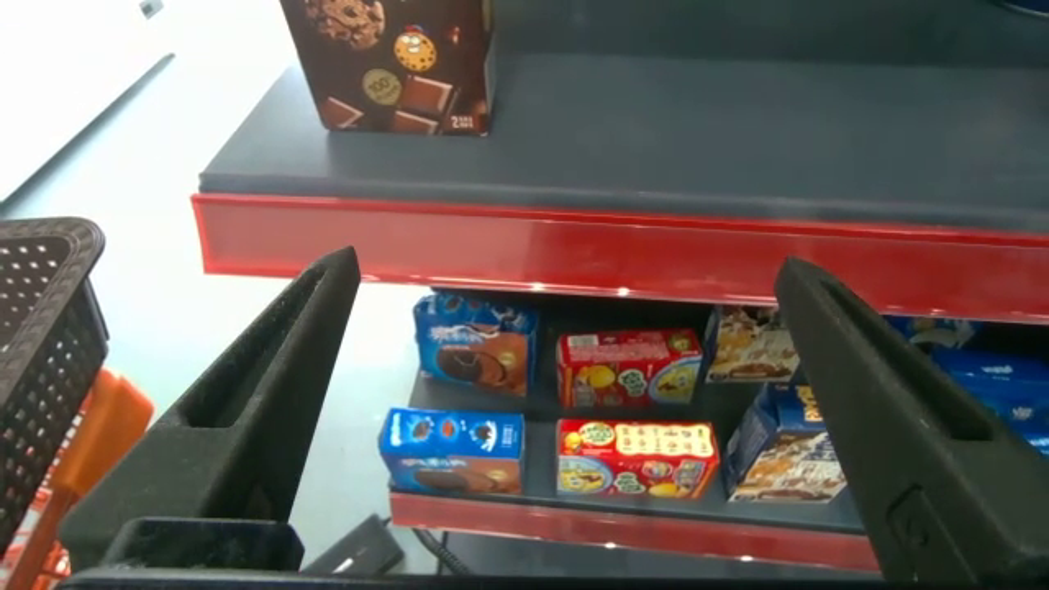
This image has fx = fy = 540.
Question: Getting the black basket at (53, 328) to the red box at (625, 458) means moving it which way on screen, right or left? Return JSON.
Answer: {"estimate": "right"}

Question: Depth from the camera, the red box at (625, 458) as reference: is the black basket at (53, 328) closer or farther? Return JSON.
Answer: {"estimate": "closer"}

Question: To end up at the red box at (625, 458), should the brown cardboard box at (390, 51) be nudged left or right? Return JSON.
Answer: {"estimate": "right"}

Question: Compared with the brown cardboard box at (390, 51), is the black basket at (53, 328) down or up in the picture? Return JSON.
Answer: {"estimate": "down"}

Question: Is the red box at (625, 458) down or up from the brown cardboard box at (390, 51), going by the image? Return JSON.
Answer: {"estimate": "down"}

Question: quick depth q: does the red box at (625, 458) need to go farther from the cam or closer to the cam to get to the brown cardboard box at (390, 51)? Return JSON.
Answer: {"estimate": "closer"}

